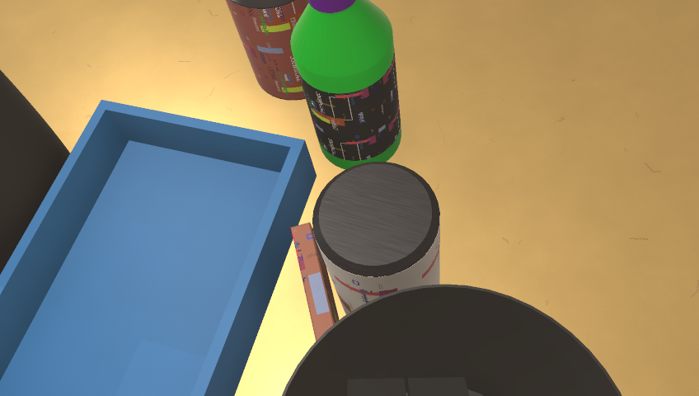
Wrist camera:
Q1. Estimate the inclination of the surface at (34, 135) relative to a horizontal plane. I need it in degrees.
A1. 89°

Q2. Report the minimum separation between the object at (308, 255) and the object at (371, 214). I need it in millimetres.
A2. 5 mm

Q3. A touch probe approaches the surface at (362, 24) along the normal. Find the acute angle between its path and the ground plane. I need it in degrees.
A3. 31°

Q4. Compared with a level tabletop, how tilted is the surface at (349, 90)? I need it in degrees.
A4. 89°

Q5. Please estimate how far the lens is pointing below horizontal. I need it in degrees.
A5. 61°

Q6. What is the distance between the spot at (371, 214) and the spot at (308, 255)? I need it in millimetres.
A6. 77 mm

